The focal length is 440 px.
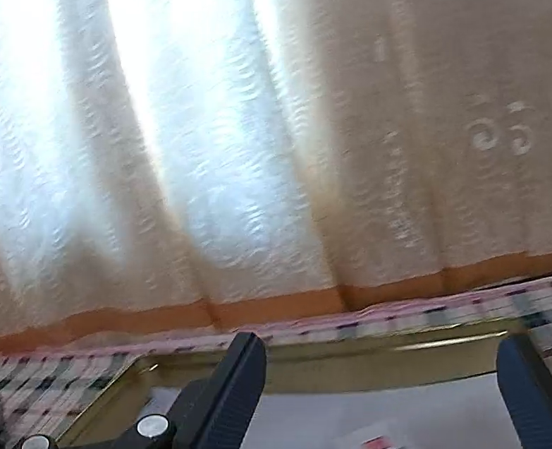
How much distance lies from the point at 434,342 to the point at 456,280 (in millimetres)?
169

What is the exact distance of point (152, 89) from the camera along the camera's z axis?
408 millimetres

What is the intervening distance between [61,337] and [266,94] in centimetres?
40.1

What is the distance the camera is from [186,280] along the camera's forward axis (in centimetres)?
46.2

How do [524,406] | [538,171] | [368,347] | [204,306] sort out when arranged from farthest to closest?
[204,306], [538,171], [368,347], [524,406]

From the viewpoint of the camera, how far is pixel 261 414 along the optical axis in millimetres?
290

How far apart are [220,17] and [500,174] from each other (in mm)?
306

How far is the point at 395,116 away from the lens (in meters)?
0.378

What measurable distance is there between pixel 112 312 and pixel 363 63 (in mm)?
401

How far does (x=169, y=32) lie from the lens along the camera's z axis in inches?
15.05

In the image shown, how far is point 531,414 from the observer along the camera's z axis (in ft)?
0.240

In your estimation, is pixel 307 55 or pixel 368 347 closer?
pixel 368 347

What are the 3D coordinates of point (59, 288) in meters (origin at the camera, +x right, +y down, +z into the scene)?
(-0.286, 0.079, 0.510)

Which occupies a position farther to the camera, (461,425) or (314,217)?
(314,217)

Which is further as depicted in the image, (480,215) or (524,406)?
(480,215)

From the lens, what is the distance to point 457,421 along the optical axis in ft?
0.743

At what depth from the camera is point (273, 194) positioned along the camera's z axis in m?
0.409

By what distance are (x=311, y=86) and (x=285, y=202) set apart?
112 millimetres

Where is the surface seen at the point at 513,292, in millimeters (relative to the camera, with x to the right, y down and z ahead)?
(226, 67, 369)

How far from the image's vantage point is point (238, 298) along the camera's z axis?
45.7cm

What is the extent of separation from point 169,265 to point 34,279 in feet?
0.671

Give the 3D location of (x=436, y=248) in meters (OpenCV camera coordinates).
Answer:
(0.158, 0.024, 0.410)

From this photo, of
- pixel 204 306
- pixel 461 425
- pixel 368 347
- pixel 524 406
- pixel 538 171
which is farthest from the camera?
pixel 204 306
